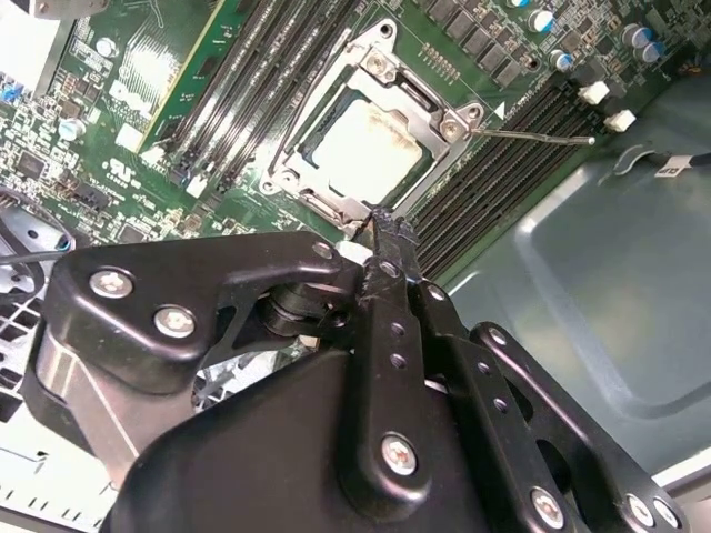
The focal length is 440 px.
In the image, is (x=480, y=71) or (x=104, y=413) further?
(x=480, y=71)

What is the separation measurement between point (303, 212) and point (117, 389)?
18.1 centimetres

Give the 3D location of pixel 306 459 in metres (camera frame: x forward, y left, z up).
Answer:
(0.063, 0.007, -0.028)

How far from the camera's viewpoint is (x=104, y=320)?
0.207ft

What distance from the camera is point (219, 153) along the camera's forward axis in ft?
0.714

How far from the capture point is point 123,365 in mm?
65

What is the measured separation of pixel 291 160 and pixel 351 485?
0.179 meters

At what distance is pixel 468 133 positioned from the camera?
0.701 feet

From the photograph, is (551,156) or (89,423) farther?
(551,156)

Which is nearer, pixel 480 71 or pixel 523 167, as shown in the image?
pixel 480 71

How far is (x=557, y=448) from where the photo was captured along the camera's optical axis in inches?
3.82

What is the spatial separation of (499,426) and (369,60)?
16.6 centimetres

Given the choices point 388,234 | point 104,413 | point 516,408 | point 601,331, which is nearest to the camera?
point 104,413

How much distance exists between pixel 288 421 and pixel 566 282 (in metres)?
0.170

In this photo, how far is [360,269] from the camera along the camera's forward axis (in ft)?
0.409

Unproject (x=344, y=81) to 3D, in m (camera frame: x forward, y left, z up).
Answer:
(0.199, 0.004, 0.083)

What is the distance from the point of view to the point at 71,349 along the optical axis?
66 mm

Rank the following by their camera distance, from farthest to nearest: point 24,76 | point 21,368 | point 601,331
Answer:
point 21,368 → point 24,76 → point 601,331

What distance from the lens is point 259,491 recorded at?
5.5cm

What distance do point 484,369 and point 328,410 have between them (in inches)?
1.52

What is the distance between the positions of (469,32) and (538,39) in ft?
0.103

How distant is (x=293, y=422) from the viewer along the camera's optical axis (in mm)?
67

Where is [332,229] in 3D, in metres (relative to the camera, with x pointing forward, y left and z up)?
(0.246, 0.011, 0.020)
